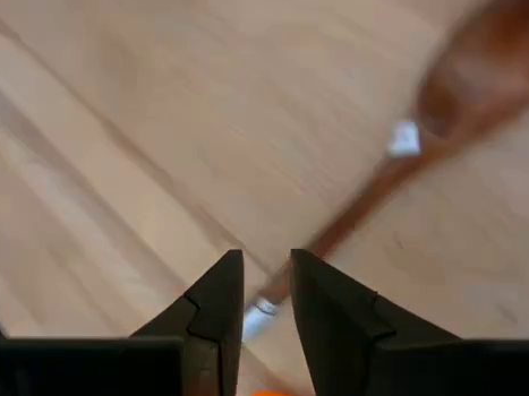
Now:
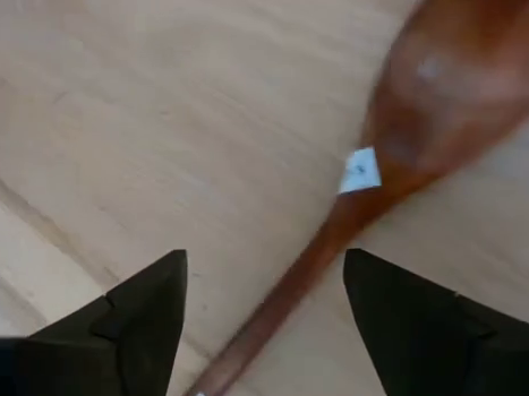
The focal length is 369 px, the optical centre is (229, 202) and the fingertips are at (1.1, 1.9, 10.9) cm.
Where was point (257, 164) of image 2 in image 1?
[328, 131]
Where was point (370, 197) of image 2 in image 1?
[410, 160]
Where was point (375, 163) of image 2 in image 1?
[417, 135]
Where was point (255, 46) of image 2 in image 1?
[337, 45]
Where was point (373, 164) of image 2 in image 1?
[415, 136]
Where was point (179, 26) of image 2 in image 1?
[281, 25]
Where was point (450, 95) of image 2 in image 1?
[476, 88]
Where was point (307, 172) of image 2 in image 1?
[365, 140]
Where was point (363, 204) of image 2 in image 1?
[404, 165]
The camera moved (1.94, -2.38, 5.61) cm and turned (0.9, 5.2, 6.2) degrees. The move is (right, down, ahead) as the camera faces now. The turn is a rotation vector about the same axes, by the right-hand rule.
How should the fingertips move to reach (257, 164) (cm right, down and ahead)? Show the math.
In image 1: (328, 131)
Lens distortion: small
Without the rotation = (328, 131) rotated by (-0.9, -5.2, -6.2) degrees = (285, 130)
Shift in y = 130 − 164 = -34 px
Pixels from centre = 130 − 202 = -72 px
Depth = (focal length × move down − pixels from centre × move ahead) / shift = (369 × (-2.38) − (-72) × 5.61) / (-34) = (-878.22 − (-403.92)) / (-34) = -474.3 / (-34) = 14.0 cm
Right of the camera = (x − centre x) × depth / focal length = (257 − 229) × 14.0 / 369 = 1.1 cm
Down from the camera = (y − centre y) × depth / focal length = (164 − 202) × 14.0 / 369 = -1.4 cm
Offset = (right, down, depth) − fingertips = (1.1, -1.4, 14.0) − (1.1, 1.9, 10.9) = (0.0, -3.3, 3.1) cm
Would closing now pinch that exact spot? no
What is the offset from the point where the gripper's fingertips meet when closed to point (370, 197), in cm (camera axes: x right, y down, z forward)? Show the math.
In image 1: (410, 160)
Lens distortion: small
Without the rotation = (410, 160) rotated by (-0.9, -5.2, -6.2) degrees = (365, 151)
Shift in y = 151 − 197 = -46 px
Pixels from centre = 151 − 202 = -51 px
Depth = (focal length × move down − pixels from centre × move ahead) / shift = (369 × (-2.38) − (-51) × 5.61) / (-46) = (-878.22 − (-286.11)) / (-46) = -592.11 / (-46) = 12.9 cm
Right of the camera = (x − centre x) × depth / focal length = (370 − 229) × 12.9 / 369 = 4.9 cm
Down from the camera = (y − centre y) × depth / focal length = (197 − 202) × 12.9 / 369 = -0.2 cm
Offset = (right, down, depth) − fingertips = (4.9, -0.2, 12.9) − (1.1, 1.9, 10.9) = (3.8, -2.1, 2.0) cm
Would closing now pinch that exact spot? no
